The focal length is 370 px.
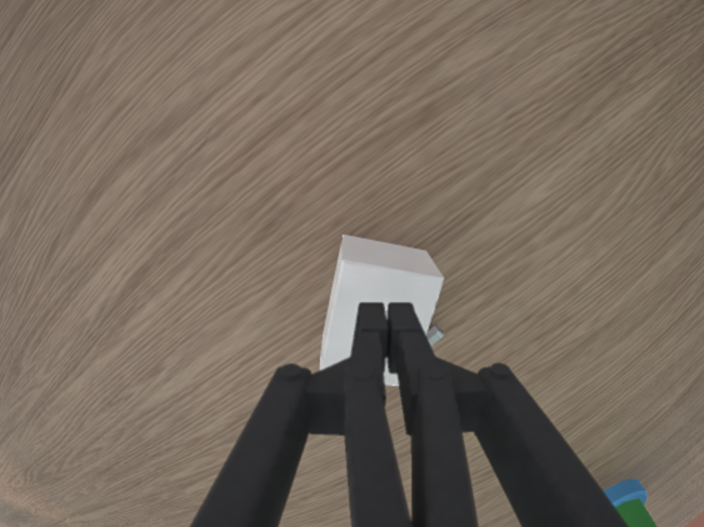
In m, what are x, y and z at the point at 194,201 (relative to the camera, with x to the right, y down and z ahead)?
(-0.070, -0.027, 0.153)

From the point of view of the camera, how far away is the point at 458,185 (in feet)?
0.499

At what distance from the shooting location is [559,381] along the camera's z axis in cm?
19.1

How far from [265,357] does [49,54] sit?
20.0 cm

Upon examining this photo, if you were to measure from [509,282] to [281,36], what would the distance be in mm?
152

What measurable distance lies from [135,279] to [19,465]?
0.331 meters

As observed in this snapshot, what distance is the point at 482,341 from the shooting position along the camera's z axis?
17.9 cm

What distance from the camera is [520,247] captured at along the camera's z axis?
162 millimetres

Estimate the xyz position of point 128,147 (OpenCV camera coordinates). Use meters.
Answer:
(-0.103, -0.053, 0.143)

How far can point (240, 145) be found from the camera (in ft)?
0.476

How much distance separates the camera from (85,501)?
0.245 meters

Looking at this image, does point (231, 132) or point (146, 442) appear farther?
point (146, 442)

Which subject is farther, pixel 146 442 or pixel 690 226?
pixel 146 442

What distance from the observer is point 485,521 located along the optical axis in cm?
24.2

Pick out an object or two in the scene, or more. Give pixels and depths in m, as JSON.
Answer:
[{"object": "block", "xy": [377, 282], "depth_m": 0.129}]

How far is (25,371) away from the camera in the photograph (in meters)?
0.189

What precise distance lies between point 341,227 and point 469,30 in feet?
0.339
